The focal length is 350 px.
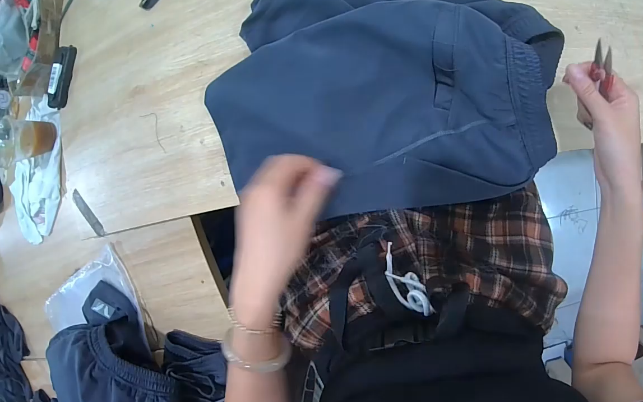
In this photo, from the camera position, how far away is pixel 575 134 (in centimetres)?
34.2

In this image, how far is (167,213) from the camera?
45.6 cm

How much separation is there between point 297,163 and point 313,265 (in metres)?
0.157

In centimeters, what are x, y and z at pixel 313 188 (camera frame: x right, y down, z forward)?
(-0.7, -1.1, 31.7)

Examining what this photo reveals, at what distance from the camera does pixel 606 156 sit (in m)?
0.224

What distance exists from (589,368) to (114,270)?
0.720 meters

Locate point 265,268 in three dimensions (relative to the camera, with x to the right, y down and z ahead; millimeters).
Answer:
(-49, 56, 287)

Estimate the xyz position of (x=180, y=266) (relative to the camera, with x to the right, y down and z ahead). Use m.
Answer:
(-0.228, 0.100, 0.511)

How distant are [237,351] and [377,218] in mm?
228

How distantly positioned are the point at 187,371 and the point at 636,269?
616mm

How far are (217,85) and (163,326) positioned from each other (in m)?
0.429

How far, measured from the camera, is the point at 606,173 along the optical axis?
0.766 feet

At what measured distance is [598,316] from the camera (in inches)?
10.20

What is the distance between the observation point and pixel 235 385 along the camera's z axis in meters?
0.313

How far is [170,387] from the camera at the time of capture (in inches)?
15.99

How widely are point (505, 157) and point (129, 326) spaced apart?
65.2cm

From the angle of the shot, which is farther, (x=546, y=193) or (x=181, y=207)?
(x=546, y=193)

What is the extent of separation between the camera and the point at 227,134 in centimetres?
40.0

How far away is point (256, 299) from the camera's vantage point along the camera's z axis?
285mm

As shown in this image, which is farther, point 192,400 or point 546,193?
point 546,193
